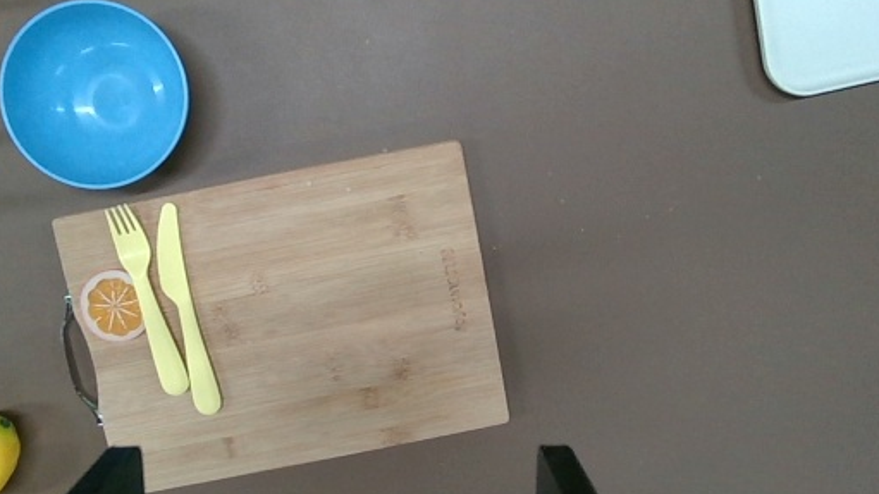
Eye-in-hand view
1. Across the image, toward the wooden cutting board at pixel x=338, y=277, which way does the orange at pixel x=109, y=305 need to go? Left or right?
Right
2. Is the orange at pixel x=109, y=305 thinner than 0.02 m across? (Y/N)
N
